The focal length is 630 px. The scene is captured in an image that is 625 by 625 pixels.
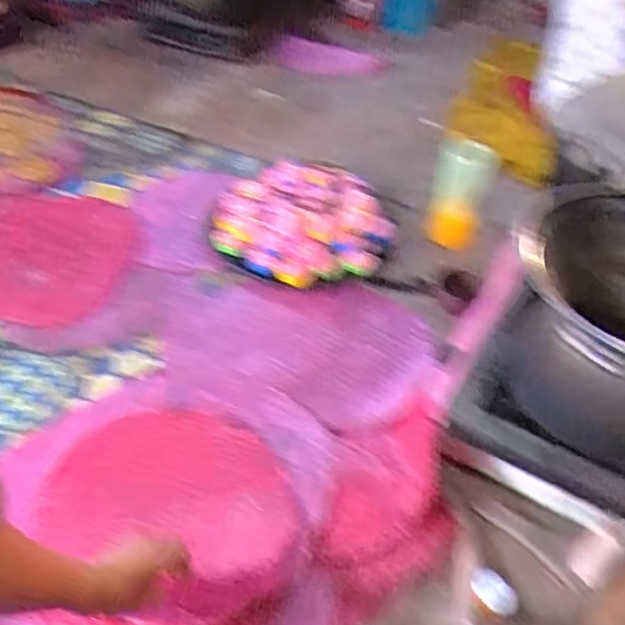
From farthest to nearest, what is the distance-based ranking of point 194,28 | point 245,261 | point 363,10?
1. point 363,10
2. point 194,28
3. point 245,261

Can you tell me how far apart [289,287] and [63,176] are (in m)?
0.661

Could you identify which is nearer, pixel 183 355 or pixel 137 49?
pixel 183 355

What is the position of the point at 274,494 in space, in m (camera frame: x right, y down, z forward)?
(-0.052, 0.249, 0.865)

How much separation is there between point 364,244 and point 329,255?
0.293ft

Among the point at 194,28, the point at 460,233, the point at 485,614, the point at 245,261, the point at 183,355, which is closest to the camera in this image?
the point at 485,614

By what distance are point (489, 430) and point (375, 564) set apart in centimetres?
22.7

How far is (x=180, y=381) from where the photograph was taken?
102.5 centimetres

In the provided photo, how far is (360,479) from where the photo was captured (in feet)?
2.879

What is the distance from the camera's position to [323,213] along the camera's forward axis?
130.4 centimetres

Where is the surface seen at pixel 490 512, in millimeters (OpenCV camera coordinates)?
(247, 277, 877)

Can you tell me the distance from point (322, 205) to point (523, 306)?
0.517 m

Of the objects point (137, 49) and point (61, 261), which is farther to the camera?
point (137, 49)

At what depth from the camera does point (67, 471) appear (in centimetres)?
89.6

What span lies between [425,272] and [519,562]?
624 mm

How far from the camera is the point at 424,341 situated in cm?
111.1

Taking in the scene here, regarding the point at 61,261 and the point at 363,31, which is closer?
the point at 61,261

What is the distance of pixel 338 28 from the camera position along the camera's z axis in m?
2.443

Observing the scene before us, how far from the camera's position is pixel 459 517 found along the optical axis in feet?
2.884

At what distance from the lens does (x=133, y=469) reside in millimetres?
904

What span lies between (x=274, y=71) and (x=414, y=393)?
1.195 meters

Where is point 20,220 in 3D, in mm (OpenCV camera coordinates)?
(-604, -190, 1308)

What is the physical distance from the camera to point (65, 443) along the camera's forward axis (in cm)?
93.7
